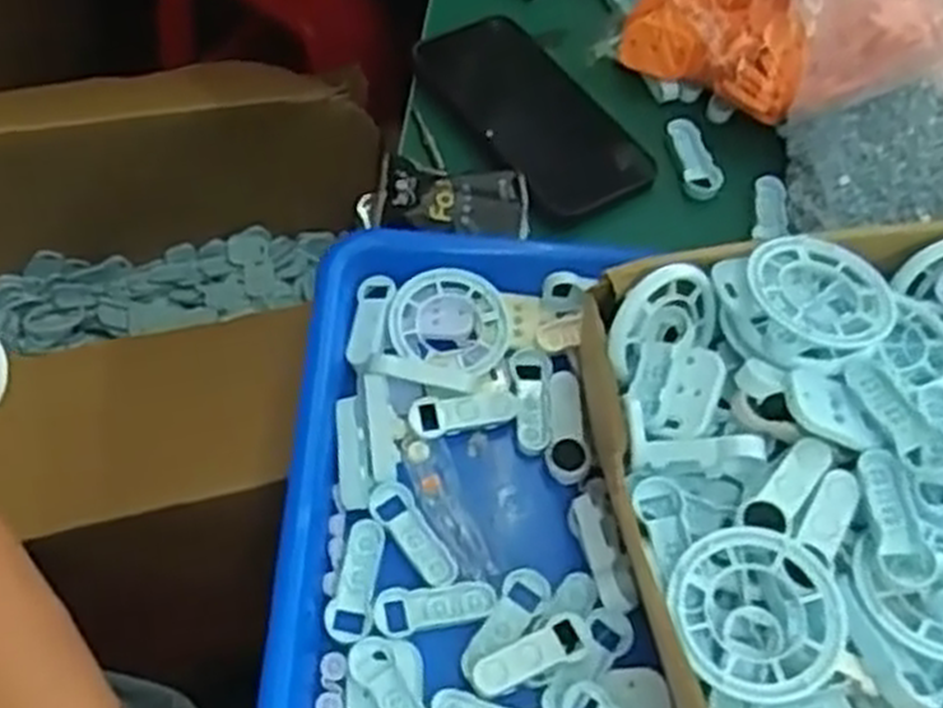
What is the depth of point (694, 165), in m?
0.55
